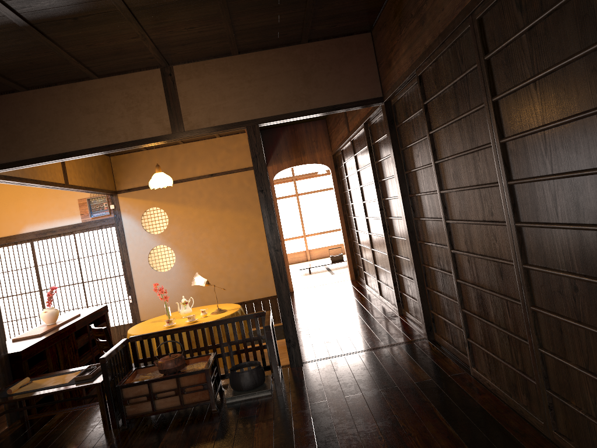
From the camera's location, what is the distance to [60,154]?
415 cm

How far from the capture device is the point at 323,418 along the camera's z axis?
3.10 metres

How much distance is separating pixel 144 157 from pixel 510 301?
21.6 ft

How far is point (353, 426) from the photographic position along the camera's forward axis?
291cm

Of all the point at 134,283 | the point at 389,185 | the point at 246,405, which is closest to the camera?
the point at 246,405

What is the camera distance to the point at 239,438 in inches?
119

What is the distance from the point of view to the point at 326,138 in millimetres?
8163

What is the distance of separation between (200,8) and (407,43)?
4.44 feet

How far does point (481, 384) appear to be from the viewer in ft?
10.4

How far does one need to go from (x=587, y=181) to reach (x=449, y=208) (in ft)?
4.81

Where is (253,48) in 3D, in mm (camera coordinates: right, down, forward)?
(-366, -1298, 4186)

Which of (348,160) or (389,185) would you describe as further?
(348,160)

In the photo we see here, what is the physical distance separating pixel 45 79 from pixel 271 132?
4.41 meters

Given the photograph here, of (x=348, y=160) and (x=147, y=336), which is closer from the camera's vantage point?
(x=147, y=336)

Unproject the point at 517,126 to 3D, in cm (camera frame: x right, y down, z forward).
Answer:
(93, -35, 220)

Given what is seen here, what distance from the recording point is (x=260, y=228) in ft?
26.6

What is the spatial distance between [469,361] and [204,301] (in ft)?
17.7

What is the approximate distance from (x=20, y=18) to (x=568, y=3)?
275 cm

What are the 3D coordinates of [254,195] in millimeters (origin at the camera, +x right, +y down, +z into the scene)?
(-690, -209, 8101)

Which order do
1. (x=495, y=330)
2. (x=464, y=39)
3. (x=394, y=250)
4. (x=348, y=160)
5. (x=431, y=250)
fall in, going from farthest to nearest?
(x=348, y=160) → (x=394, y=250) → (x=431, y=250) → (x=495, y=330) → (x=464, y=39)

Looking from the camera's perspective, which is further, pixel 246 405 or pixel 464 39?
pixel 246 405

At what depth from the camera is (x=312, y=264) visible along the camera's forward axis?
10428mm

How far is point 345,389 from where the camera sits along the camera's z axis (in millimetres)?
3508
